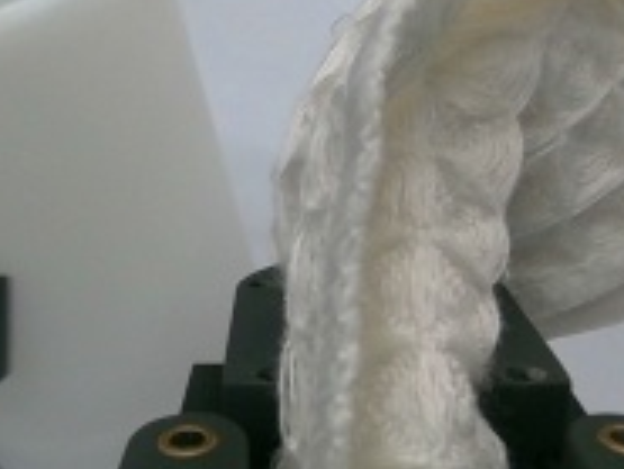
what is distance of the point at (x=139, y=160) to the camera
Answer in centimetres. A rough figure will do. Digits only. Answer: 14
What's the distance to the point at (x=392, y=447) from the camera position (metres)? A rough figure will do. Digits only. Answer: 0.07
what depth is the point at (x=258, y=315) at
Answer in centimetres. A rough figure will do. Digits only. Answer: 9
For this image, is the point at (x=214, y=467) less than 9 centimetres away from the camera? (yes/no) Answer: Yes
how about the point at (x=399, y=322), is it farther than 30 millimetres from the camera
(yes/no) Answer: Yes
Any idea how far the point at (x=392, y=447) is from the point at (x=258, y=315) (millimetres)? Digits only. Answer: 29
